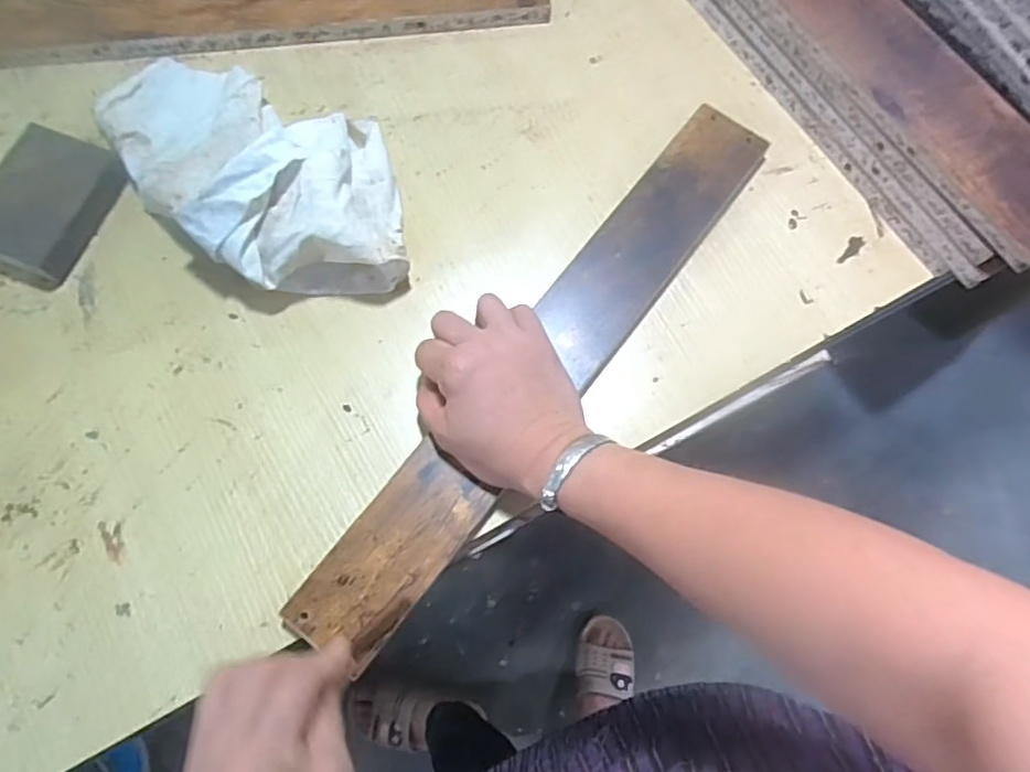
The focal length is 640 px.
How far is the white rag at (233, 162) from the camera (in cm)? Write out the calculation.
Edge pixels: (94, 112), (403, 233)
Physical size ≈ 23.0 cm
Size in the image = √((403 − 94)² + (233 − 112)²) = 332 px
Depth = focal length × physical size / size in the image = 640 × 23.0 / 332 = 44.3 cm
